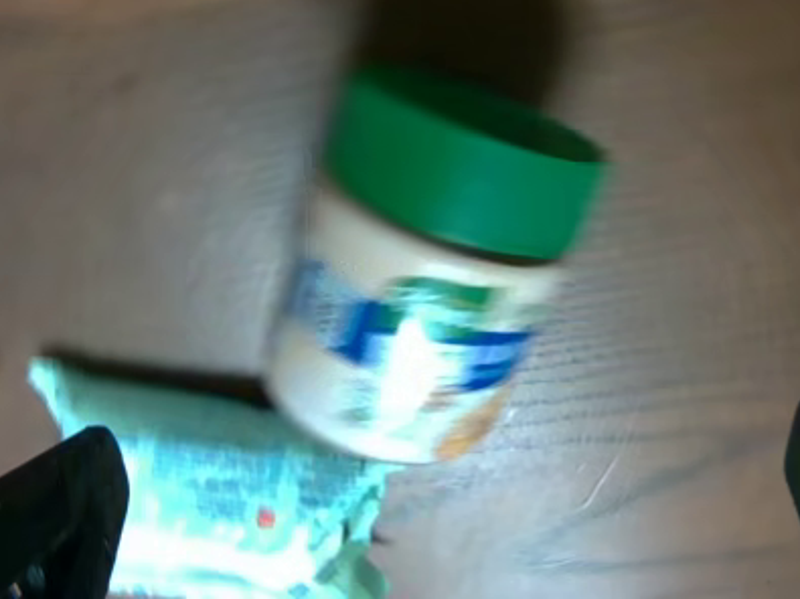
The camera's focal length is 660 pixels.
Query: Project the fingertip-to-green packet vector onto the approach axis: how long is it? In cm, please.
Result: 7.6
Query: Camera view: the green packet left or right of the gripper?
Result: left
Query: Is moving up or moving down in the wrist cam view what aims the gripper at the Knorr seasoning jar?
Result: up
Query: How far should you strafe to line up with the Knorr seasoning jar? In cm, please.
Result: right by 0.4
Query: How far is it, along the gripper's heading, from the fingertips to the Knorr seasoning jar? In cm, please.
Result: 4.8
